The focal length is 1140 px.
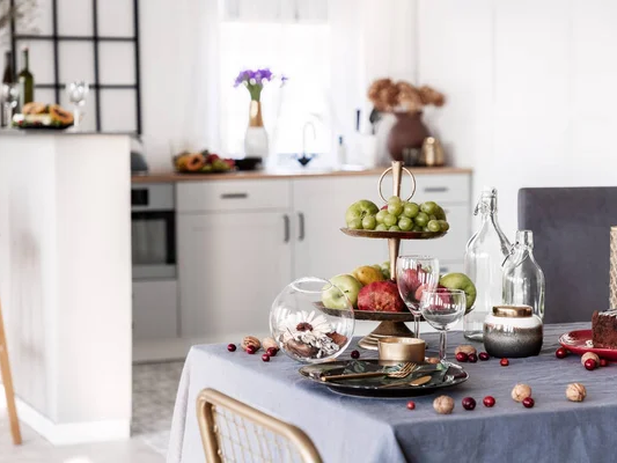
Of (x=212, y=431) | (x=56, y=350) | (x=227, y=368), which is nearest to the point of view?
(x=212, y=431)

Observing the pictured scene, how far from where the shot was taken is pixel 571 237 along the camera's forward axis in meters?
2.94

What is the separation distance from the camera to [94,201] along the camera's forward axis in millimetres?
4030

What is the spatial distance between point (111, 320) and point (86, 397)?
0.30 metres

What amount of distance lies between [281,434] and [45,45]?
486cm

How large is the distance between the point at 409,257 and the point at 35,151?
247 centimetres

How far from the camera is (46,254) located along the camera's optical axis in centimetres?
408

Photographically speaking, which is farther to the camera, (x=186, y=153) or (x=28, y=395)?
(x=186, y=153)

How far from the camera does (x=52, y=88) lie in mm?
6006

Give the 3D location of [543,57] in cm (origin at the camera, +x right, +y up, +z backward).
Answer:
(110, 82, -537)

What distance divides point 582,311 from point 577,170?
2420mm

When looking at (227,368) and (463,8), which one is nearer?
(227,368)

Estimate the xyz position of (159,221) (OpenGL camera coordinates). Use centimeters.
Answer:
(-73, 5, -558)

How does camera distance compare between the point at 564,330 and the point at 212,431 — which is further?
the point at 564,330

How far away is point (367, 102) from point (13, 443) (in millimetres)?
3178

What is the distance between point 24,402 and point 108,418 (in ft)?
1.53

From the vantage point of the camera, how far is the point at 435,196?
19.5 ft

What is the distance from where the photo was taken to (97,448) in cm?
401

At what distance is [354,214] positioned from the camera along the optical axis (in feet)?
7.30

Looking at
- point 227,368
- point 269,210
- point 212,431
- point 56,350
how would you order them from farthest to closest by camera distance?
point 269,210 > point 56,350 > point 227,368 > point 212,431

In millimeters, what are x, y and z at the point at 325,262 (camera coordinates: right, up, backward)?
(89, -158, -5880)

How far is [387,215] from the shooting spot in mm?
2161

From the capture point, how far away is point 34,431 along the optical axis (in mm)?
4254
